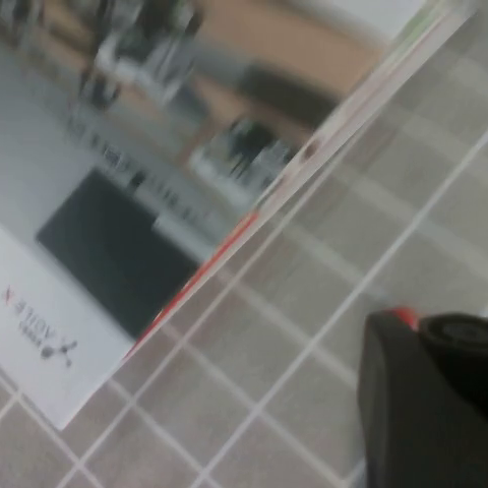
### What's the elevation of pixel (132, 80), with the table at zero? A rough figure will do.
about 0.02 m

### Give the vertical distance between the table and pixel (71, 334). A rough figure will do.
about 0.02 m

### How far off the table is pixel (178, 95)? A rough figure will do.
about 0.02 m

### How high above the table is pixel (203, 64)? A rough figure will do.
about 0.02 m

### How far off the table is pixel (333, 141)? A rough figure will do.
about 0.00 m

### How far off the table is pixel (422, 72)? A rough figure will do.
about 0.00 m

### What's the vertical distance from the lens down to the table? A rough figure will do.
about 0.29 m

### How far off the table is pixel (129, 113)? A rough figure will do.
about 0.02 m

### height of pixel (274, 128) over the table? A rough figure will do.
about 0.02 m

